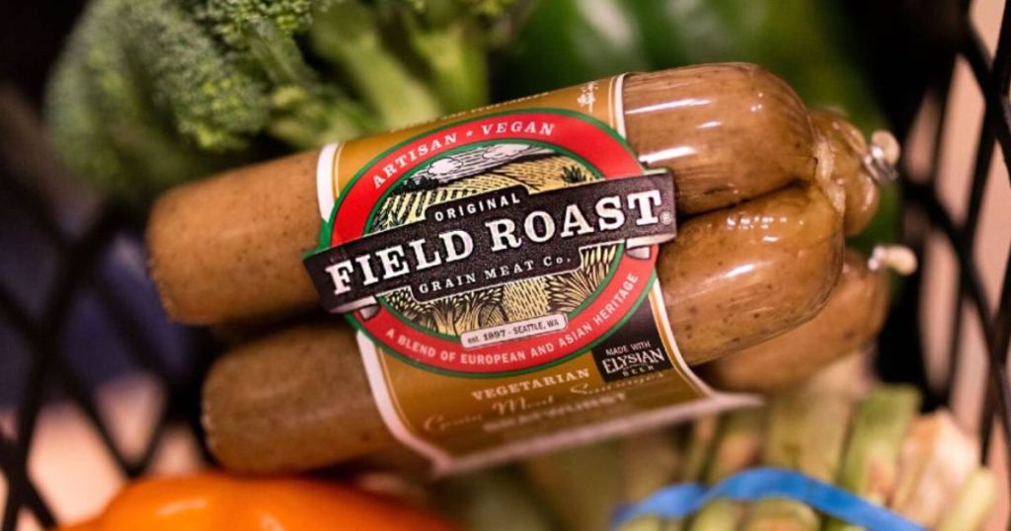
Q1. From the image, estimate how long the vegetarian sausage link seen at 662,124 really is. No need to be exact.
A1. Roughly 138 mm

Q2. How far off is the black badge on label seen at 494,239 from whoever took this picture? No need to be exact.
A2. Roughly 282 mm

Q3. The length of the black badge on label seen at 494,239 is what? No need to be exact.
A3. Roughly 73 mm

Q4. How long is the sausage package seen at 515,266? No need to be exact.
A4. Roughly 146 mm

